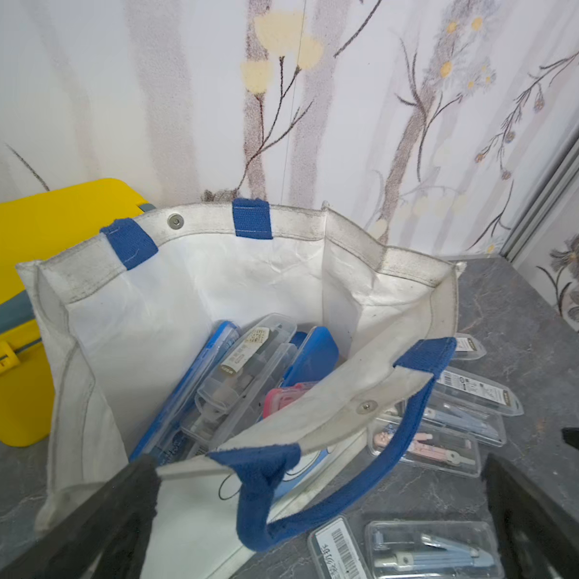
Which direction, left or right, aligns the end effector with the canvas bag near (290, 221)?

Left

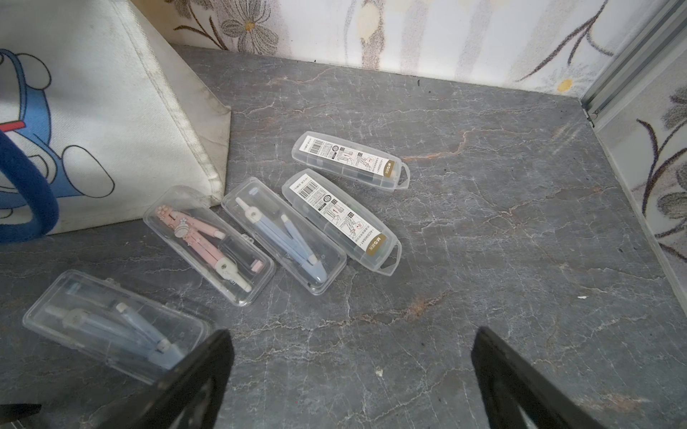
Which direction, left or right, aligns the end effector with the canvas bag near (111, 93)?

Left

